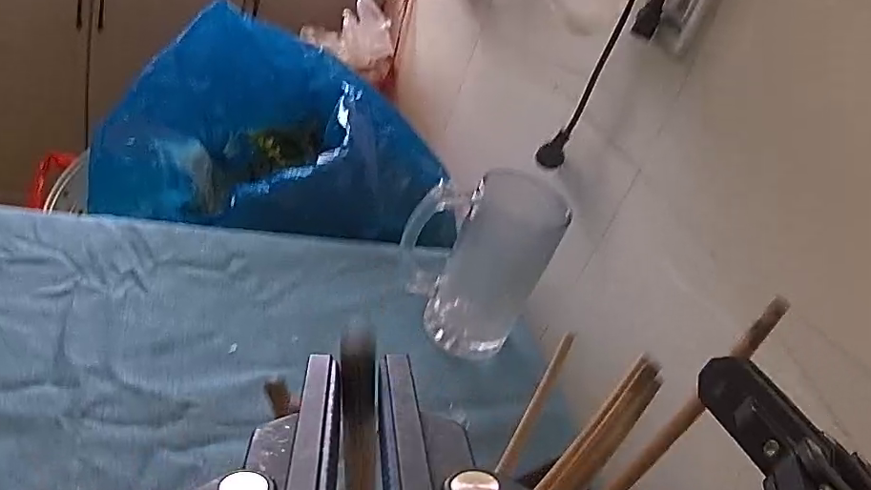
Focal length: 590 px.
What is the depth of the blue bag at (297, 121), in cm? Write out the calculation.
Actual span ≈ 38.4 cm
Endpoints: (121, 103), (415, 133)
Span in pixels = √((415 - 121)² + (133 - 103)²) = 296 px
Distance = focal length × actual span / span in pixels = 590 × 38.4 / 296 = 76.5 cm
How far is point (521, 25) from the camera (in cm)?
79.4
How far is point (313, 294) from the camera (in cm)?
51.4
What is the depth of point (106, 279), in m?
0.46
